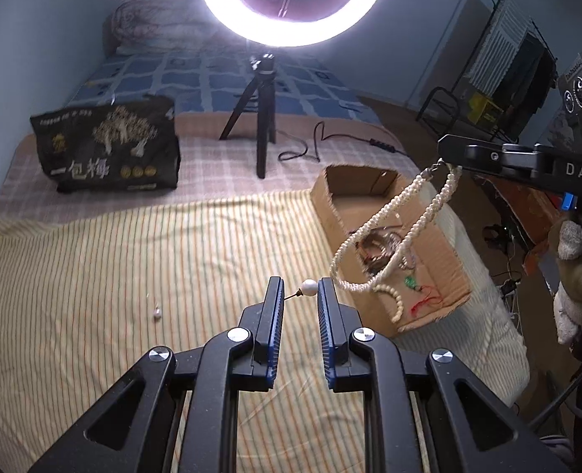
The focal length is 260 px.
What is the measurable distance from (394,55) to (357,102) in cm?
125.8

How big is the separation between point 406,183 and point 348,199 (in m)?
0.110

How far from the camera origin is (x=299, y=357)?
0.887 ft

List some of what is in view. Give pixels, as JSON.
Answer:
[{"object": "pearl earring", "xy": [309, 288]}, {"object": "pearl necklace", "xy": [386, 232]}]

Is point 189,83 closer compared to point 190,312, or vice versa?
point 190,312

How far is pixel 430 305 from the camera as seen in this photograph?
347mm

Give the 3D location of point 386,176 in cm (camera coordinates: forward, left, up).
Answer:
(43.5, -17.2, 10.7)

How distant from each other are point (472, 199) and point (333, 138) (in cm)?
124.4

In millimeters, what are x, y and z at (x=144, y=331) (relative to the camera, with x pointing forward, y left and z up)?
(239, 162, -107)

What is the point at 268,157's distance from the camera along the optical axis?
46.5 cm

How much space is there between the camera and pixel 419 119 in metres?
1.788

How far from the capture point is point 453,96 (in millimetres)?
1407

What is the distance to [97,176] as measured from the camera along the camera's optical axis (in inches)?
11.63

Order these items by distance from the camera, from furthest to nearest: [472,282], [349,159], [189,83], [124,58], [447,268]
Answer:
[124,58] → [189,83] → [349,159] → [472,282] → [447,268]

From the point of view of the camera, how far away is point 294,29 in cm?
27.5

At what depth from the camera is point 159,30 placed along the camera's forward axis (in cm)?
67.0

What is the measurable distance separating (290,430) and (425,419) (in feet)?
0.738

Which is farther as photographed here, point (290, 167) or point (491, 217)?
point (491, 217)
